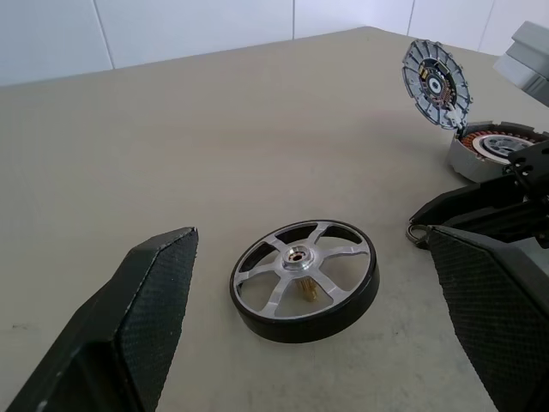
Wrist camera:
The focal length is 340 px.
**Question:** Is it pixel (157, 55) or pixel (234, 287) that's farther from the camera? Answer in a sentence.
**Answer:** Pixel (157, 55), it's more distant.

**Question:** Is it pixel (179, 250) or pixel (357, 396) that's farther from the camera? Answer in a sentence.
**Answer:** Pixel (357, 396), it's more distant.

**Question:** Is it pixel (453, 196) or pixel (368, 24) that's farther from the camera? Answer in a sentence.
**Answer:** Pixel (368, 24), it's more distant.

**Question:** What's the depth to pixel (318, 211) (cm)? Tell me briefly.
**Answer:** Maybe 25.0 cm.

